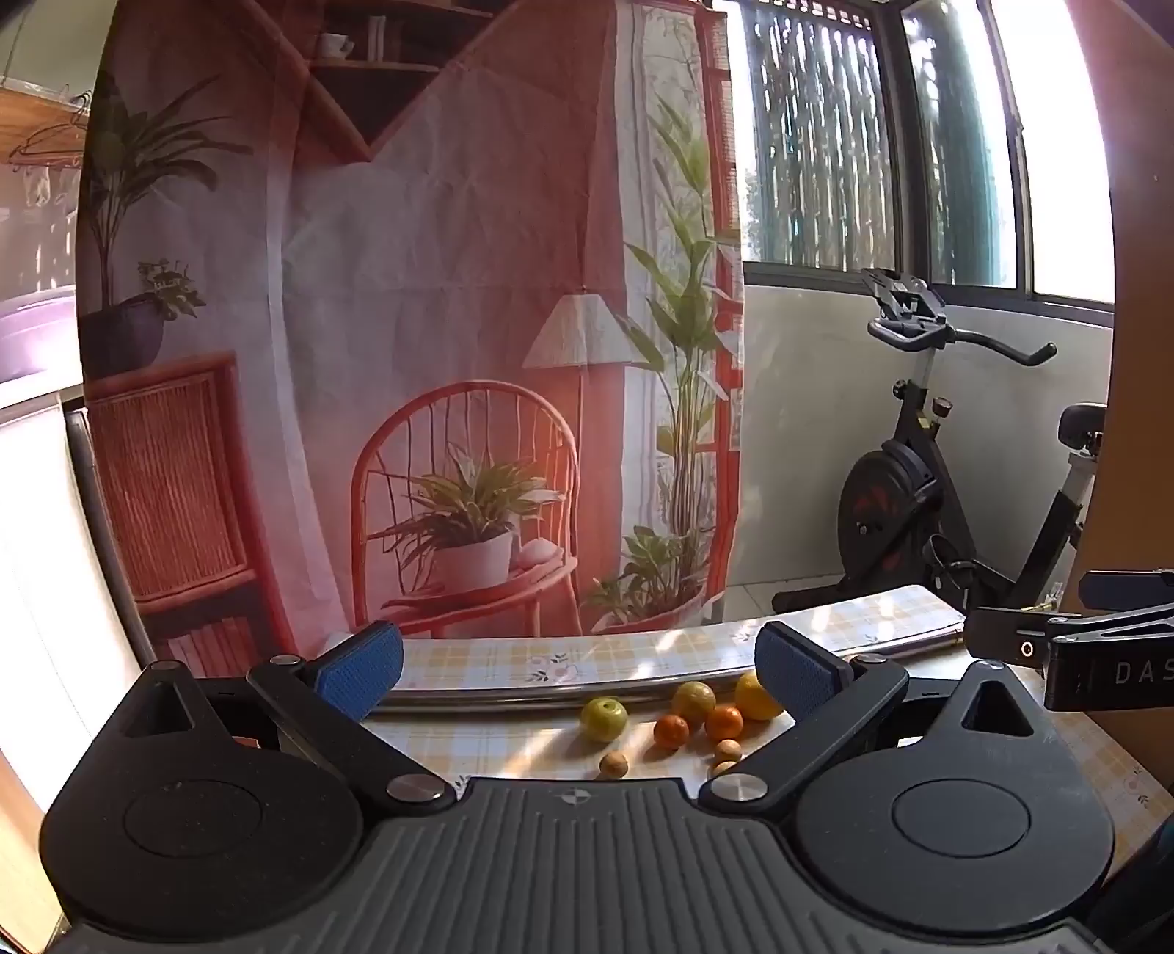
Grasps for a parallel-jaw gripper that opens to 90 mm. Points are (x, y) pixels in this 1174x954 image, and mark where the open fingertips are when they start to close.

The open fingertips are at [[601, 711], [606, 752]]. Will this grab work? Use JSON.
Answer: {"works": true}

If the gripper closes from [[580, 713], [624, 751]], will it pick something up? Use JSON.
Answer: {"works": true}

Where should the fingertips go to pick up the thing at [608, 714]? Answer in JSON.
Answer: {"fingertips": [[561, 735], [643, 723]]}

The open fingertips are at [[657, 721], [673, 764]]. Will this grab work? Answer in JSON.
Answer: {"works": true}

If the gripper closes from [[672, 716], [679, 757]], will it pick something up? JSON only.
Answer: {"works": false, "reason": "blocked"}

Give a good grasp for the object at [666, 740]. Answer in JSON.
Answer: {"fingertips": [[638, 738], [701, 741]]}

